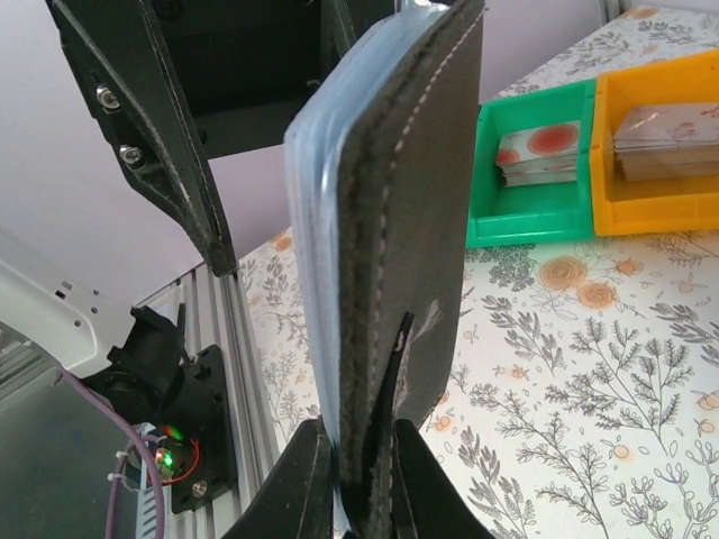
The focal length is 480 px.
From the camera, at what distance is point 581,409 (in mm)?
359

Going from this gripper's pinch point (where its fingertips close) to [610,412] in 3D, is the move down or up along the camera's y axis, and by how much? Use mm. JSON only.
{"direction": "down", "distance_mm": 69}

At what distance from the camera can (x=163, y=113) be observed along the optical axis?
11.3cm

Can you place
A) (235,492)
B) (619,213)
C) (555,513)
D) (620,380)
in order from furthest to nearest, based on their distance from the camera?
(235,492), (619,213), (620,380), (555,513)

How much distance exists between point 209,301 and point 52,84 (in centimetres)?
33.2

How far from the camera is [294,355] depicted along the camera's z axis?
0.539 m

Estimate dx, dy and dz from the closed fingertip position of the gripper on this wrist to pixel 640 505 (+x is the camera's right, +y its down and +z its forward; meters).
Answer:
(0.177, 0.114, 0.207)

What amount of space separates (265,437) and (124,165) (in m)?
0.384

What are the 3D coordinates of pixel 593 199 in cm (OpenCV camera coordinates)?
(20.2, -6.1, 41.8)

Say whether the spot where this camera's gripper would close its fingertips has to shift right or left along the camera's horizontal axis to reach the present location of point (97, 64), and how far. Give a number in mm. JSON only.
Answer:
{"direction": "left", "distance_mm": 67}

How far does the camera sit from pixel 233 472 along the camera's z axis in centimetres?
45.7

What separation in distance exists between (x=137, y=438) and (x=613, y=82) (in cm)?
58.6

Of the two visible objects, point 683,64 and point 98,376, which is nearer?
point 98,376

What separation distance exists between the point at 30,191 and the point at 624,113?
722mm

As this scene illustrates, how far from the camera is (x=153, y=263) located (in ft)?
2.459

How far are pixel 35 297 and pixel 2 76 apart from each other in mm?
352

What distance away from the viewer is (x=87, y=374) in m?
0.408

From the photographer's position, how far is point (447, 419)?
15.84 inches

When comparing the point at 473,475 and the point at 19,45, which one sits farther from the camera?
the point at 19,45

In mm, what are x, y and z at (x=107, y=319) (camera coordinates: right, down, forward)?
(-219, 43, 413)

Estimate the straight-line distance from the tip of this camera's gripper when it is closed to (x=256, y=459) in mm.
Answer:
410

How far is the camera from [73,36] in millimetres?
120

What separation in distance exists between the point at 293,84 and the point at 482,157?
38.5cm

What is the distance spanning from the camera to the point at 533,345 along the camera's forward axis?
1.354ft

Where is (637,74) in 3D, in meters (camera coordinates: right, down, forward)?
(0.273, -0.192, 0.475)

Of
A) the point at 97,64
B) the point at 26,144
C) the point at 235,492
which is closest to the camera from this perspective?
the point at 97,64

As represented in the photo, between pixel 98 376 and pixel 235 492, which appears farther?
pixel 235 492
